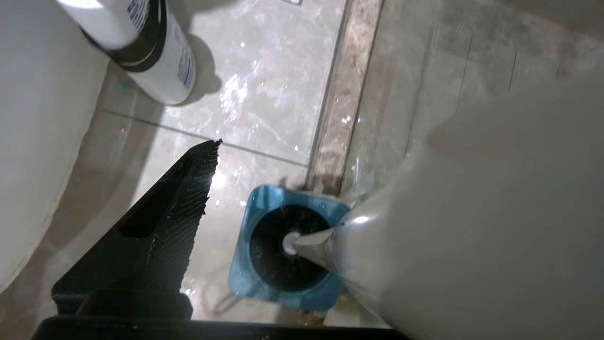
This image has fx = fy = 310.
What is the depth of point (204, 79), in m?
0.431
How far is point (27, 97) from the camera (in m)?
0.306
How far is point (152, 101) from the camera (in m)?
0.416
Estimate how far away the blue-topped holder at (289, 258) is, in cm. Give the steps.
True size ≈ 10.1 cm
Edges: (280, 304), (304, 191)
Size in pixels = √((304 - 280)² + (304 - 191)²) = 116 px
Distance = focal length · true size / size in pixels = 310 · 10.1 / 116 = 27.0 cm
